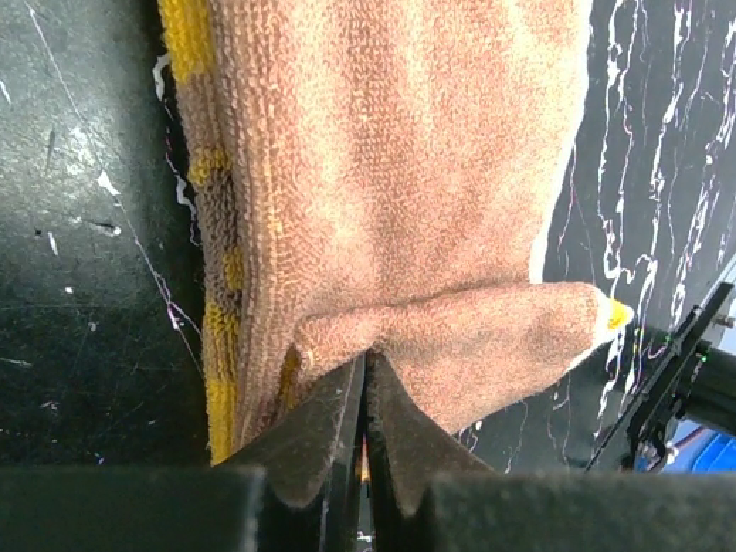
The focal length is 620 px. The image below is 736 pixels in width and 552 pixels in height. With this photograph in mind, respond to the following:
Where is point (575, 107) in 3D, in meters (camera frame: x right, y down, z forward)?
(0.060, -0.048, 0.176)

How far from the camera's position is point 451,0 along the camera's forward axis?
12.8 centimetres

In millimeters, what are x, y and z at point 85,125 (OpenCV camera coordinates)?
(-43, -23, 94)

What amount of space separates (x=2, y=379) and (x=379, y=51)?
0.283 feet

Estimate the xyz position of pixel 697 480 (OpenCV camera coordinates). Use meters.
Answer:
(0.018, 0.011, 0.033)

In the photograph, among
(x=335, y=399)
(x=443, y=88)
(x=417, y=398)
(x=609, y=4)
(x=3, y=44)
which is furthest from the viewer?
(x=609, y=4)

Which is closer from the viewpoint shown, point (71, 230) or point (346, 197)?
point (71, 230)

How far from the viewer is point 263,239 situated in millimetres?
107

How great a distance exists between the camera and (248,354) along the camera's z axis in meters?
0.118

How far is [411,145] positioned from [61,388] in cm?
8.2

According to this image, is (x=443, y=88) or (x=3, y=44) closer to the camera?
(x=3, y=44)

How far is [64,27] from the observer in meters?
0.088

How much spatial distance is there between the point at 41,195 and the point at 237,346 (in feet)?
0.145

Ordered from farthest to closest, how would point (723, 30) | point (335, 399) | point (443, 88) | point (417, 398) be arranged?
point (723, 30), point (417, 398), point (443, 88), point (335, 399)

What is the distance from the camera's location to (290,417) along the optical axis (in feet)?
0.325

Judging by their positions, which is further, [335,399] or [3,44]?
[335,399]

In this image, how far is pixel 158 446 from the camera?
0.402 feet

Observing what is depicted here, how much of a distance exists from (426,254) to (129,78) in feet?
0.251

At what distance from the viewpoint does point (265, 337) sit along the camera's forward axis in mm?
116

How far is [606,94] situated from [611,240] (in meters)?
0.078

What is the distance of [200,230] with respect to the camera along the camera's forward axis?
0.376 feet

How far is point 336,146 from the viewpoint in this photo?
0.114 meters

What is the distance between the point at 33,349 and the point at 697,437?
0.604 m
